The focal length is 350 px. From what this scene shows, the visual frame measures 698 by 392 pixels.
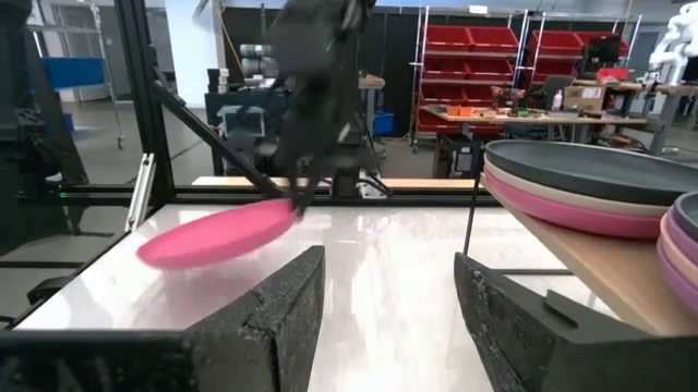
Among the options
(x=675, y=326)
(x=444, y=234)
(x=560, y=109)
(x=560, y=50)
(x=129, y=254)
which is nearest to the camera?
(x=675, y=326)

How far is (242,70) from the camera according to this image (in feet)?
8.546

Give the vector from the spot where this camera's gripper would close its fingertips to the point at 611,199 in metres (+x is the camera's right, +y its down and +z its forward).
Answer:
(0.170, -0.017, 0.133)

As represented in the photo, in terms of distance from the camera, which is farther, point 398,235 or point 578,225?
point 398,235

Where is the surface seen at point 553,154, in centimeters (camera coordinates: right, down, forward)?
(21.6, -4.7, 37.3)

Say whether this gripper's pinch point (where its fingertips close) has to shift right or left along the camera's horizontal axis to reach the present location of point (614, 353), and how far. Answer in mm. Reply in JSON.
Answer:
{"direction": "right", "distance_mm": 25}

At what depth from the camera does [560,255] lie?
260mm

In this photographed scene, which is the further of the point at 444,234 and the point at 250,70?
the point at 250,70

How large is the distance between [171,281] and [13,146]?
43.7 centimetres

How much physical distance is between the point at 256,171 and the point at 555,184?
534 millimetres

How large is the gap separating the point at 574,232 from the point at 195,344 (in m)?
0.308

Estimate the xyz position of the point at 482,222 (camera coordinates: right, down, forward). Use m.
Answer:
(0.233, 0.044, 0.623)

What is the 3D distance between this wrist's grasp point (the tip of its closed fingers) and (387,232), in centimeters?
48.1

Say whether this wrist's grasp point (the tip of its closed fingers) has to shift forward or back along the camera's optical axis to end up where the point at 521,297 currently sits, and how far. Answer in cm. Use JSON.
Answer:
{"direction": "back", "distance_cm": 3.7}

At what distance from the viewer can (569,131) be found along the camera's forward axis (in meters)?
3.298

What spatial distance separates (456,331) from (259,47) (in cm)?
254.2

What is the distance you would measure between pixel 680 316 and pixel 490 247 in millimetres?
359

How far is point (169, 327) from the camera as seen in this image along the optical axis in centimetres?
37.3

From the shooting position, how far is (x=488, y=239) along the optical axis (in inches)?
22.39

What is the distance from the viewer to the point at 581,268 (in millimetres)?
235

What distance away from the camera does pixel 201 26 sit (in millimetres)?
3918

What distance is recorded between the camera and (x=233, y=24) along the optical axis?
3.842m

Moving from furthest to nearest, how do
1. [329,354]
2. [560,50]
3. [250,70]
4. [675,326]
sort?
[560,50] → [250,70] → [329,354] → [675,326]

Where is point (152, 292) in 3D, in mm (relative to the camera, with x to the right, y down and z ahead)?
(-241, 114, 425)

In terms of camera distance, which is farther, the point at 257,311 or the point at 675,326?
the point at 675,326

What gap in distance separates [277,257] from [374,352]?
21.5cm

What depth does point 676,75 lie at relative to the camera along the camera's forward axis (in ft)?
8.408
